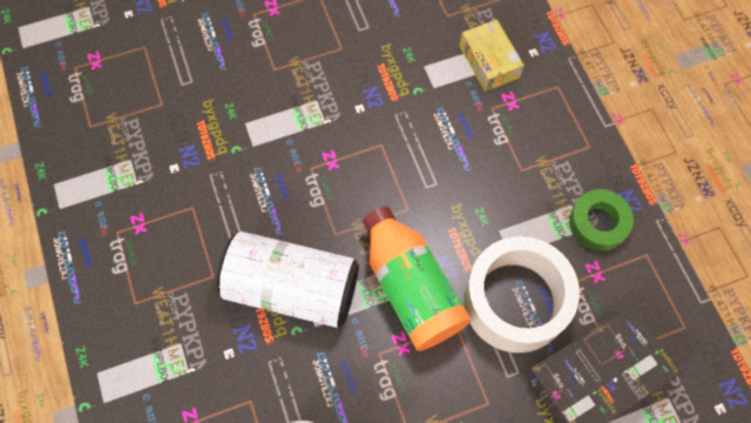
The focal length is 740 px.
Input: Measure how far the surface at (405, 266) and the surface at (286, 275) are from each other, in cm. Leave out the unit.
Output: 10.9
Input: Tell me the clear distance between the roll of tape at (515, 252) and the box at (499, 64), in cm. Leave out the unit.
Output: 18.7
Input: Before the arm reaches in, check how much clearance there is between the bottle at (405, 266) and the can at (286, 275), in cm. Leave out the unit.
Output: 1.1
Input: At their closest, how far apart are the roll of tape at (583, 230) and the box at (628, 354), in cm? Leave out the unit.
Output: 6.4
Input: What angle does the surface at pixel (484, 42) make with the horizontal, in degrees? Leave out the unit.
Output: 0
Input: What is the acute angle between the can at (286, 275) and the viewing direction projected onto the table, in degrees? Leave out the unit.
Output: 76
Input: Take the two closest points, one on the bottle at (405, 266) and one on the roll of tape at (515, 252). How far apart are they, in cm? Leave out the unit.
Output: 0.5
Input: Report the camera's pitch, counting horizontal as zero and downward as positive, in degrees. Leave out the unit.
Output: 68
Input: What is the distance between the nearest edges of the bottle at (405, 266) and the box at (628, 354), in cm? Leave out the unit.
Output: 6.9
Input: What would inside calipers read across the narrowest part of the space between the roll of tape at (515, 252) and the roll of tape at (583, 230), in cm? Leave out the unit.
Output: 4.2
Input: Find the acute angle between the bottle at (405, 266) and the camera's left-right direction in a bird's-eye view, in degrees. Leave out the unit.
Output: 62
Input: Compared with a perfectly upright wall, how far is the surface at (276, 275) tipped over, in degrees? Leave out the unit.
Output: 76
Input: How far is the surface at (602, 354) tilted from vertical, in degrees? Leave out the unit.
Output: 90
